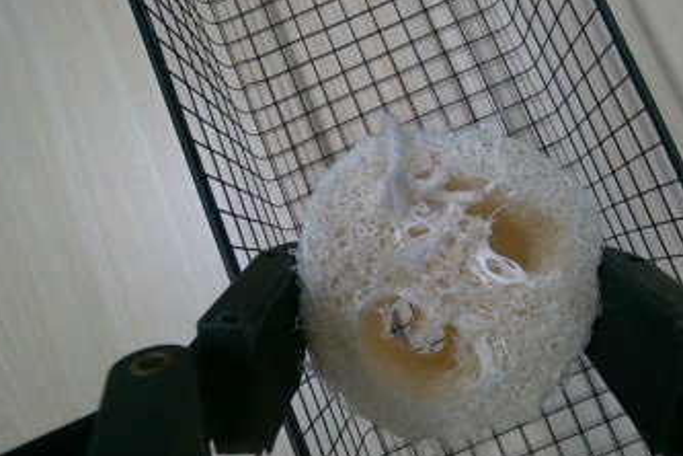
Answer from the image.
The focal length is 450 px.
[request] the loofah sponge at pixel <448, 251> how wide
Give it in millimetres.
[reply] 50 mm.
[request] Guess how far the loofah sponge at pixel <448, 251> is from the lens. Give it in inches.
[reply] 2.7 in.
